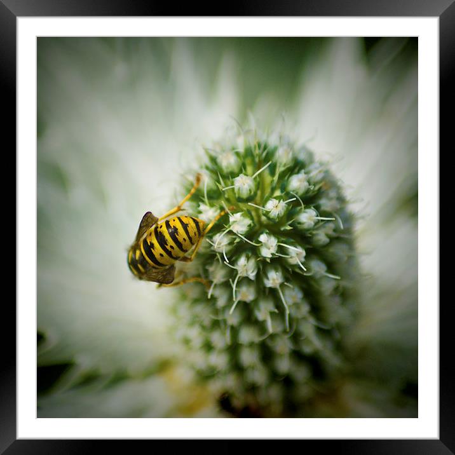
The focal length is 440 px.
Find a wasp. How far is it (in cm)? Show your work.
Position in the image: (167, 243)
Edge pixels: (138, 278), (200, 175)
Size in the image = √((200 − 138)² + (278 − 175)²) = 120 px
Physical size ≈ 1.4 cm
Depth = focal length × physical size / size in the image = 440 × 1.4 / 120 = 5.1 cm
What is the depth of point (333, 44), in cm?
5.8
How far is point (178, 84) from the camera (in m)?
0.061
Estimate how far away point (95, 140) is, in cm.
6.1
